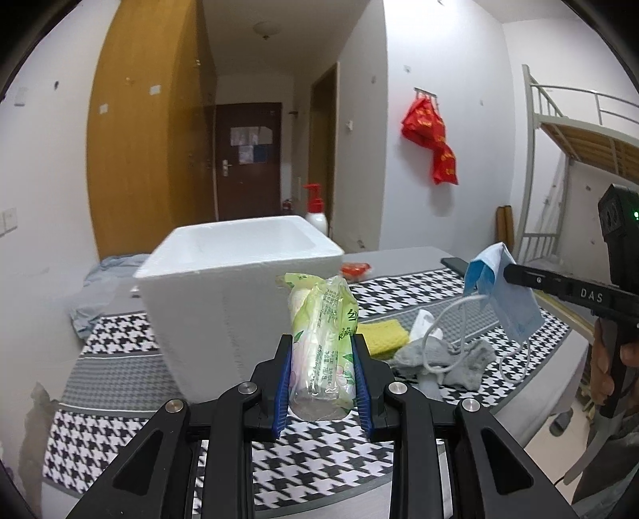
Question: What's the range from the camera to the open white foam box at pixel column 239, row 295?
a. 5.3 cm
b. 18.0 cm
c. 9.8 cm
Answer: b.

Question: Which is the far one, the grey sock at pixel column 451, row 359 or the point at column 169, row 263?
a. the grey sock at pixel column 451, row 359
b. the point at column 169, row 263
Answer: a.

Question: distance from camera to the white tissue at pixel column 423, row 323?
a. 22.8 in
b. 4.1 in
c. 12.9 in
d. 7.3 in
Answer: c.

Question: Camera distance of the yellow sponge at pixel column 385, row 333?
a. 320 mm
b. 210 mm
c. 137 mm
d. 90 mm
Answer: a.

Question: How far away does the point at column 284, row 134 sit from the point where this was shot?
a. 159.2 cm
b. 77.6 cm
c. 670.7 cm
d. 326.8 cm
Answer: d.

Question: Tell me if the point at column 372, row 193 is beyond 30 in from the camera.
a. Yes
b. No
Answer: a.

